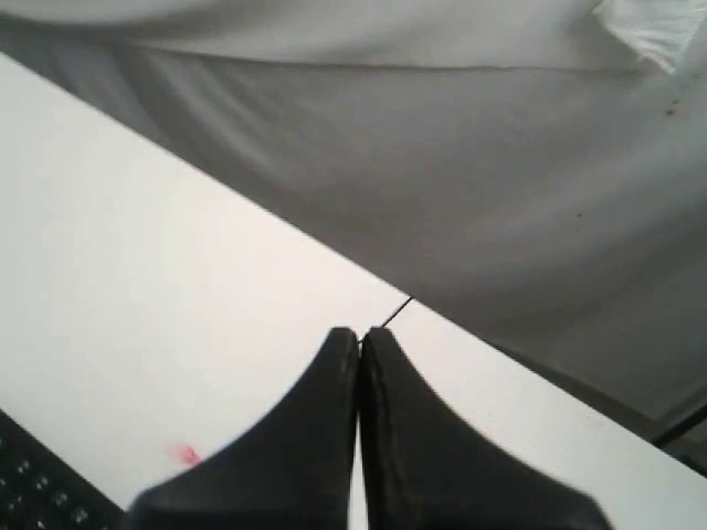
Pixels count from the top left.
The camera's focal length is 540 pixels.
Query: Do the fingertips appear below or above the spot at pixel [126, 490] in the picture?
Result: In the picture, the fingertips are above the spot at pixel [126, 490].
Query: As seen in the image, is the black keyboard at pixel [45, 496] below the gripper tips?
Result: Yes.
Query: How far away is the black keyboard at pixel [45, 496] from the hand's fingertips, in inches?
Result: Close to 14.8 in.
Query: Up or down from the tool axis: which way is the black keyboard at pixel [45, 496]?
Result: You'd move down.
